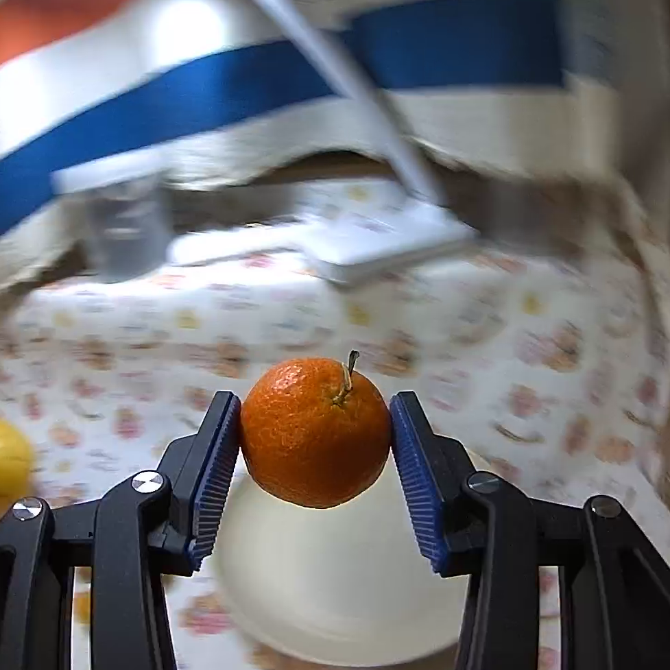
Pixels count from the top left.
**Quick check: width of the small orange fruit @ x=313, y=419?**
41mm

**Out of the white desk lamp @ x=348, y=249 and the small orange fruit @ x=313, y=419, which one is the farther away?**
The white desk lamp

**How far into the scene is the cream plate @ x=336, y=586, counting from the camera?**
203mm

